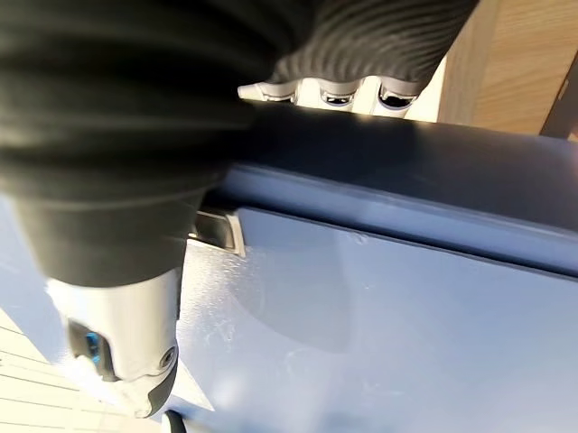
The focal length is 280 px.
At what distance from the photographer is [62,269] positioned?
0.233 feet

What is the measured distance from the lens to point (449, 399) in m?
0.123

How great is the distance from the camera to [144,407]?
0.107m

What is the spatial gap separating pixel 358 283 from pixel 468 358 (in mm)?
52

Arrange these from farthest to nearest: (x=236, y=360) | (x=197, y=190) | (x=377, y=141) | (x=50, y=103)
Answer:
1. (x=236, y=360)
2. (x=377, y=141)
3. (x=197, y=190)
4. (x=50, y=103)

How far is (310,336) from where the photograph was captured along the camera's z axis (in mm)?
125

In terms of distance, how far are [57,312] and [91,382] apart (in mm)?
101

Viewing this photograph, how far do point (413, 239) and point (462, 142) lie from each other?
1.57 inches

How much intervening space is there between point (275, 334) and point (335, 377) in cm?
3.7

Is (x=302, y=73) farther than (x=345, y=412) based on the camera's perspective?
No

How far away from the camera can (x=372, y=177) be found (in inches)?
3.22

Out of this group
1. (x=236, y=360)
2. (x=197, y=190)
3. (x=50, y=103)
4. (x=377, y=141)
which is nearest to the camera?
(x=50, y=103)

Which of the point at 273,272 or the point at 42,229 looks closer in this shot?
the point at 42,229

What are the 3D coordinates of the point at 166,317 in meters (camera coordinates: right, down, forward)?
(-0.034, 0.028, 0.089)

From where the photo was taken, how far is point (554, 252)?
7.3 centimetres

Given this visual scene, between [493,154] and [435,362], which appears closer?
[493,154]

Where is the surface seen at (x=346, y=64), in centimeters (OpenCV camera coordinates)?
(2.3, -5.2, 9.0)

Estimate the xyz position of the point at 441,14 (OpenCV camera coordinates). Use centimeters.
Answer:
(4.4, -5.6, 7.4)

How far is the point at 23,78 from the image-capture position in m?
0.046

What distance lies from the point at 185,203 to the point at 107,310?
36mm

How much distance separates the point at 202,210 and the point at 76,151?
4.2 cm

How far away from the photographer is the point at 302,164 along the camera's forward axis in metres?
0.084

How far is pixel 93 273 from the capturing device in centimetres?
7.1
